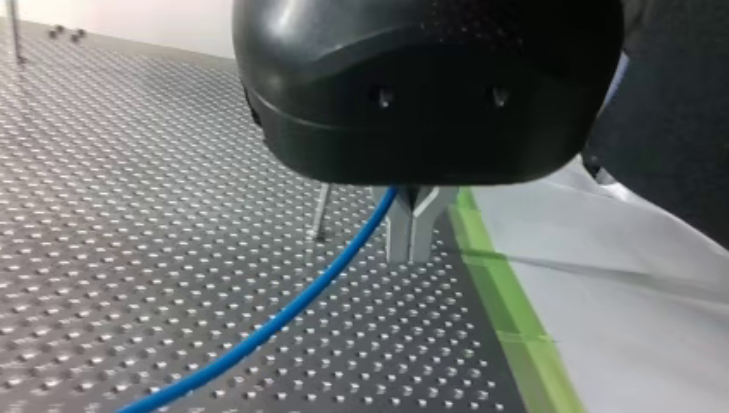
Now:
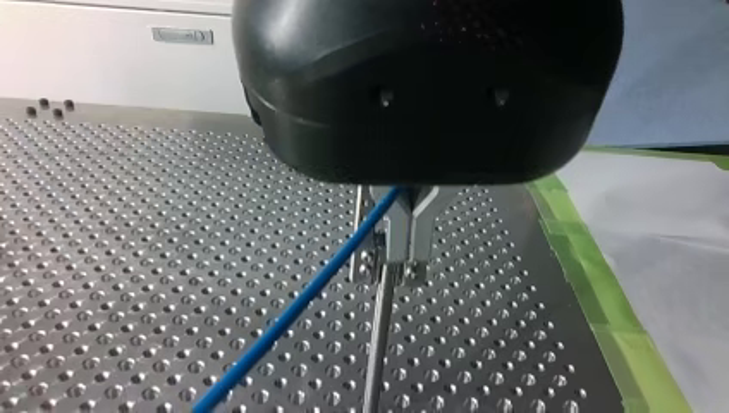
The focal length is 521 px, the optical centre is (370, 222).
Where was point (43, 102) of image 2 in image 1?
[59, 28]
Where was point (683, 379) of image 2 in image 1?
[495, 232]
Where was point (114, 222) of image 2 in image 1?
[144, 118]
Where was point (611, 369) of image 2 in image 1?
[456, 223]
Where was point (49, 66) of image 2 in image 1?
out of view
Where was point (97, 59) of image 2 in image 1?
out of view
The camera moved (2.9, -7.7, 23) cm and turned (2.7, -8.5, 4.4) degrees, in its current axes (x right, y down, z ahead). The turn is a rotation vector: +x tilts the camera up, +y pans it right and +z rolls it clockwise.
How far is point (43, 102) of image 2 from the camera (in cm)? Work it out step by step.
Match in image 1: (59, 28)
Lens distortion: small
Corrected for the turn = (59, 28) rotated by (-2.7, 8.5, -4.4) degrees = (148, 88)
Shift in x = 148 - 43 = 105 px
Pixels from centre = 148 - 370 = -222 px
Depth = (focal length * move right - pixels from centre * move ahead) / shift = (521 * 2.9 - (-222) * 23) / 105 = (1510.9 - (-5106)) / 105 = 6616.9 / 105 = 63.0 cm
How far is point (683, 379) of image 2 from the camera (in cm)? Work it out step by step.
Match in image 1: (495, 232)
Lens distortion: small
Corrected for the turn = (495, 232) rotated by (-2.7, 8.5, -4.4) degrees = (582, 245)
Shift in y = 245 - 379 = -134 px
Pixels from centre = 245 - 222 = 23 px
Depth = (focal length * move down - pixels from centre * move ahead) / shift = (521 * (-7.7) - 23 * 23) / (-134) = (-4011.7 - 529) / (-134) = -4540.7 / (-134) = 33.9 cm
